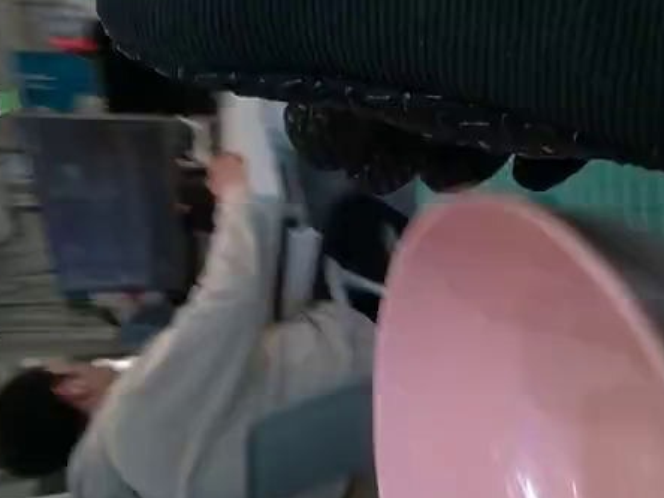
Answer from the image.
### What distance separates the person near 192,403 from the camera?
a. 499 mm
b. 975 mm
b

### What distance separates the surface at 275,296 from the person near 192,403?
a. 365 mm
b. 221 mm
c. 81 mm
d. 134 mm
b

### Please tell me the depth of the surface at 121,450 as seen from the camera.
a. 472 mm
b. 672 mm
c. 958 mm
c

